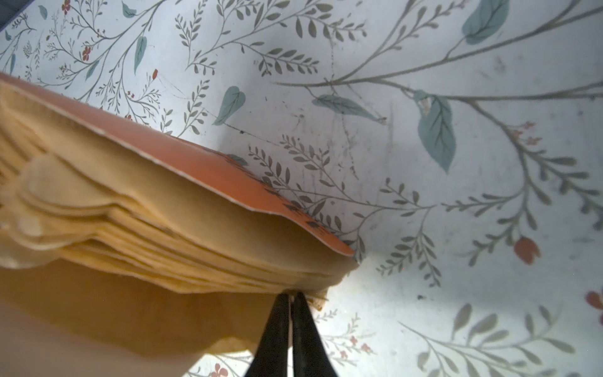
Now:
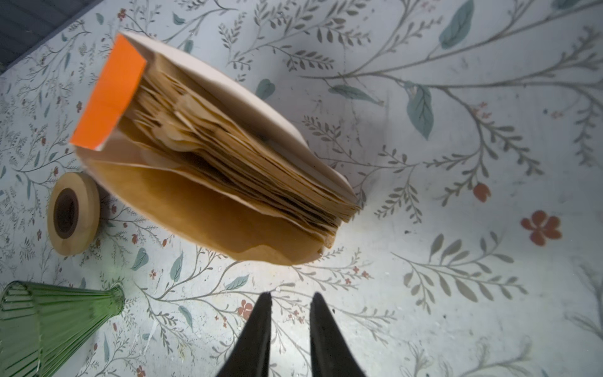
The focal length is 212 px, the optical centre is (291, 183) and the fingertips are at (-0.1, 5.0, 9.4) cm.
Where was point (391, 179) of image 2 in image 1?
[398, 225]
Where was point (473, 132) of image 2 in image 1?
[513, 165]
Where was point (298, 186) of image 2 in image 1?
[260, 274]
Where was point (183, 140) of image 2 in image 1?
[46, 235]
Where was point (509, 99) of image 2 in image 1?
[569, 118]
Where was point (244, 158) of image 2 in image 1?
[164, 249]
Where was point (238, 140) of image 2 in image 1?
[150, 224]
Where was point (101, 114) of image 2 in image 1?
out of view
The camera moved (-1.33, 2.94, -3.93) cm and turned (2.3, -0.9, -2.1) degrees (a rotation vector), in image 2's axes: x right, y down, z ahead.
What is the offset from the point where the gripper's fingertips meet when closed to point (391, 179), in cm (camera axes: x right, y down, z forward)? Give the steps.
In image 1: (398, 225)
Lens distortion: small
With the camera's turn undone = (398, 225) rotated by (-2.3, 0.9, 2.1) degrees = (401, 238)
Parallax in y = 238 - 179 = 59 px
Pixels from centre = 238 - 183 = 55 px
Depth = (focal length × move down - pixels from centre × move ahead) / parallax = (212 × 2.94 - 55 × (-3.93)) / 59 = (623.28 - (-216.15)) / 59 = 839.43 / 59 = 14.2 cm
Right of the camera = (x - centre x) × depth / focal length = (391 - 291) × 14.2 / 212 = 6.7 cm
Down from the camera = (y - centre y) × depth / focal length = (179 - 183) × 14.2 / 212 = -0.3 cm
Offset = (right, down, depth) - fingertips = (6.7, -0.3, 14.2) - (-0.1, 5.0, 9.4) = (6.8, -5.3, 4.8) cm
Between the fingers? no
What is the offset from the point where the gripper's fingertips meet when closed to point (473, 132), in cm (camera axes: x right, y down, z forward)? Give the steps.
In image 1: (513, 165)
Lens distortion: small
With the camera's turn undone = (513, 165) rotated by (-2.3, 0.9, 2.1) degrees = (520, 182)
Parallax in y = 182 - 132 = 50 px
Pixels from centre = 182 - 183 = -1 px
Depth = (focal length × move down - pixels from centre × move ahead) / parallax = (212 × 2.94 - (-1) × (-3.93)) / 50 = (623.28 - 3.93) / 50 = 619.35 / 50 = 12.4 cm
Right of the camera ≈ 10.7 cm
Down from the camera ≈ -2.8 cm
Offset = (right, down, depth) - fingertips = (10.7, -2.8, 12.4) - (-0.1, 5.0, 9.4) = (10.8, -7.8, 3.0) cm
Between the fingers? no
